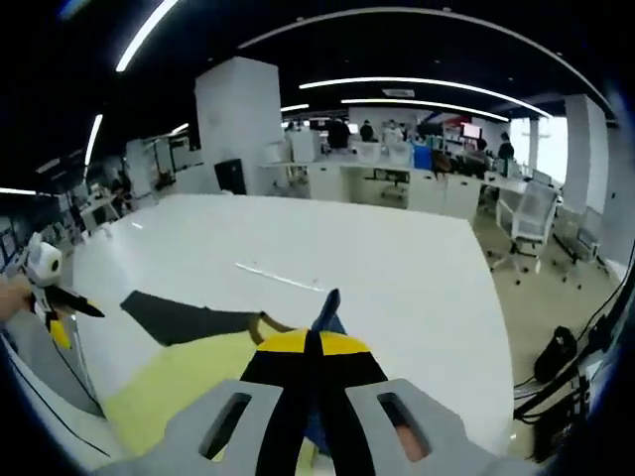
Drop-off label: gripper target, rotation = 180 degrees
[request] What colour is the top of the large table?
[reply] White
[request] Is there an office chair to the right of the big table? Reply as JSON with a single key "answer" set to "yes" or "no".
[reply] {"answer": "yes"}
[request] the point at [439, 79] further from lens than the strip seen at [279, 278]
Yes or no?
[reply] Yes
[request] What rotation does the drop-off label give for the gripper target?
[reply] The label gives a rotation of 180 degrees.
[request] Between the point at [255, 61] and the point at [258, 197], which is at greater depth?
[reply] Of the point at [255, 61] and the point at [258, 197], the more distant from the viewpoint is the point at [255, 61].
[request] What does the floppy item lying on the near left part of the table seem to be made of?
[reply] It seems to be made of fabric.
